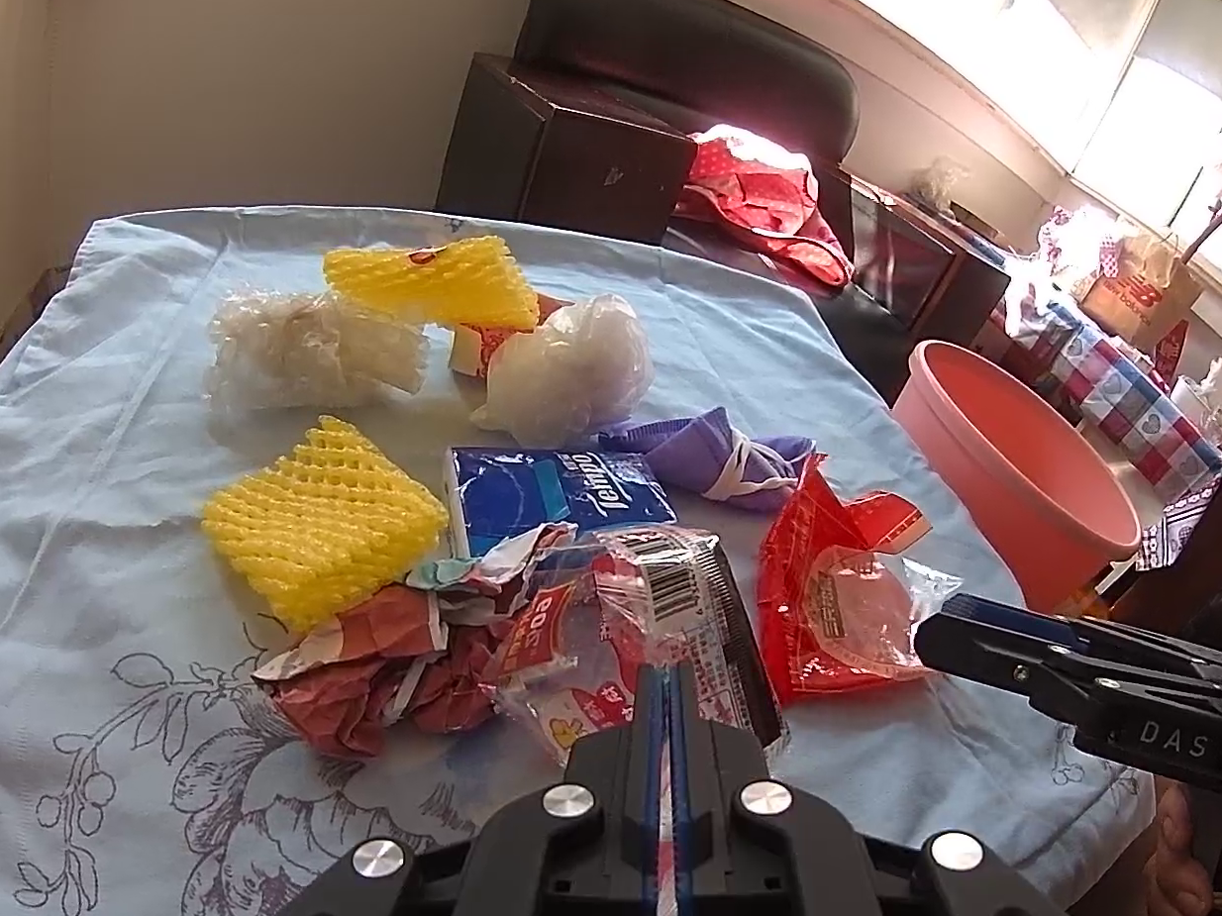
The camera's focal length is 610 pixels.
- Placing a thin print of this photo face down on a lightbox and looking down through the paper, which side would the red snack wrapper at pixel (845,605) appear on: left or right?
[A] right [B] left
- B
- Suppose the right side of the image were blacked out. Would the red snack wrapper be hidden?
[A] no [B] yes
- B
